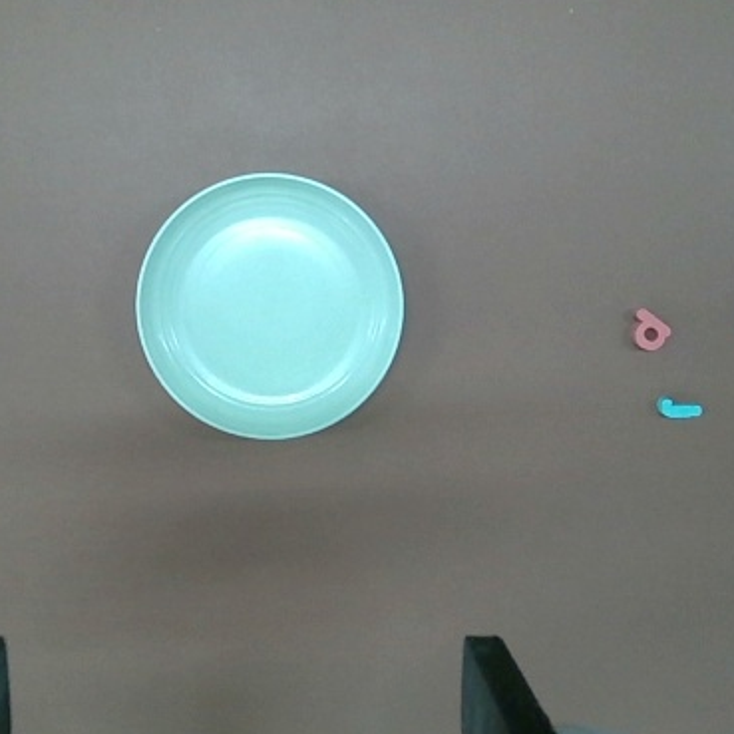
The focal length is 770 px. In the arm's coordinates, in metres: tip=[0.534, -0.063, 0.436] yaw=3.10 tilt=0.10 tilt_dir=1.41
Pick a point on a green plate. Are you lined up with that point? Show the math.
Green plate: at (273, 305)
Where the gripper would land: (279, 338)
Offset right in the picture ≈ -0.005 m
Offset up in the picture ≈ 0.026 m
Picture right, in the arm's axes = (cos(yaw), sin(yaw)) = (cos(3.10), sin(3.10)) = (-0.999, 0.042)
Picture up, in the arm's axes = (-sin(yaw), cos(yaw)) = (-0.042, -0.999)
Move = offset right * picture right + offset up * picture up = -0.005 * (-0.999, 0.042) + 0.026 * (-0.042, -0.999) = (0.004, -0.026) m
Target = tip + move = (0.534, -0.063) + (0.004, -0.026) = (0.538, -0.089) m
Length of the move = sqrt(0.004^2 + (-0.026)^2) = 0.026 m
Lined up (within 0.02 m)? 0.026 >= 0.02, so no
